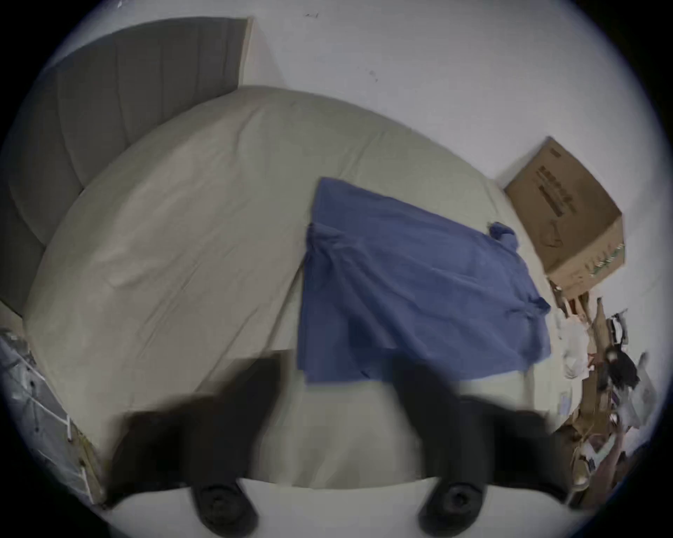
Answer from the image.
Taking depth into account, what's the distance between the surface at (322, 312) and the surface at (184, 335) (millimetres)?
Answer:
about 135 millimeters
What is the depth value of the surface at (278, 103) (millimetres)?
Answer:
about 448 millimeters
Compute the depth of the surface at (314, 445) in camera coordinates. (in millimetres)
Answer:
about 128 millimeters
